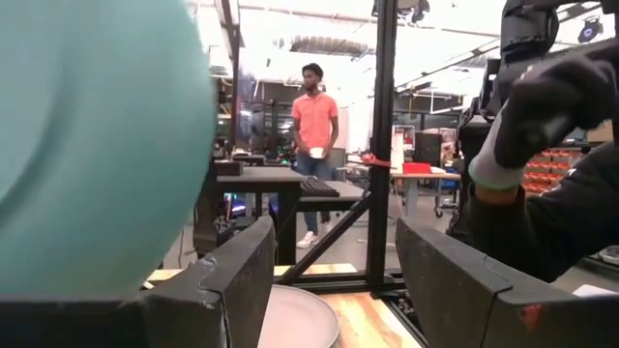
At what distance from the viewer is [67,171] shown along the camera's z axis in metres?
0.099

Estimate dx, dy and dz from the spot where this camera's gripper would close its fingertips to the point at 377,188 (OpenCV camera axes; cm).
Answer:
(13.9, 0.8, 60.3)

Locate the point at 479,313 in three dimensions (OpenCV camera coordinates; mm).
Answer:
(34, 28, 63)

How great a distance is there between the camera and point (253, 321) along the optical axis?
3.06 inches

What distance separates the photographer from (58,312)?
0.111 ft

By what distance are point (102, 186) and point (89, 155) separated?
0.011 meters

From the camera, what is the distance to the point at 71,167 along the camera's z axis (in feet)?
0.327

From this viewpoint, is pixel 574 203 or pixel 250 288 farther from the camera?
pixel 574 203

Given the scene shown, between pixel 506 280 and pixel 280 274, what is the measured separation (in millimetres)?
787

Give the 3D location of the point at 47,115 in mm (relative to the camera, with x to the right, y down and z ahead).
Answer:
(-83, -19, 98)

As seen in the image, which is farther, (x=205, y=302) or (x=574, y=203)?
(x=574, y=203)

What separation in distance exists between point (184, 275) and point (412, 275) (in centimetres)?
6.4

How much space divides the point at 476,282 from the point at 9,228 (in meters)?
0.128

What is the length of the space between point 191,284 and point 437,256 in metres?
0.057

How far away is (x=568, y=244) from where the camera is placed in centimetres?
49.7

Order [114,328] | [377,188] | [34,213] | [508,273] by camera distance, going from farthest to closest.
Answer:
[377,188] → [34,213] → [508,273] → [114,328]

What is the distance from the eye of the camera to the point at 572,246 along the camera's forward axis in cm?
49.7

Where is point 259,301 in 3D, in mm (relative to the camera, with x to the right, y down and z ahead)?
(-14, 33, 83)

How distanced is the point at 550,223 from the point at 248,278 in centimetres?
59.4

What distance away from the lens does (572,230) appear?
0.492 m

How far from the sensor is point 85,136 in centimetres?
10.2

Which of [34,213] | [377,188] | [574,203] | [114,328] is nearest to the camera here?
[114,328]

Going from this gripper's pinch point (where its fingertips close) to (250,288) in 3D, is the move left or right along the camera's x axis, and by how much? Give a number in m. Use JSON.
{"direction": "left", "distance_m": 0.025}

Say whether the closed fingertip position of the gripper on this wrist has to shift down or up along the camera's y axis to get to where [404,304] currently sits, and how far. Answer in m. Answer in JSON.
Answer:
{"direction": "down", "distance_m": 0.280}

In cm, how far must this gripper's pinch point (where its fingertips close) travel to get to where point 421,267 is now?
3.1

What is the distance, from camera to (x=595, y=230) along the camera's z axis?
0.481 meters
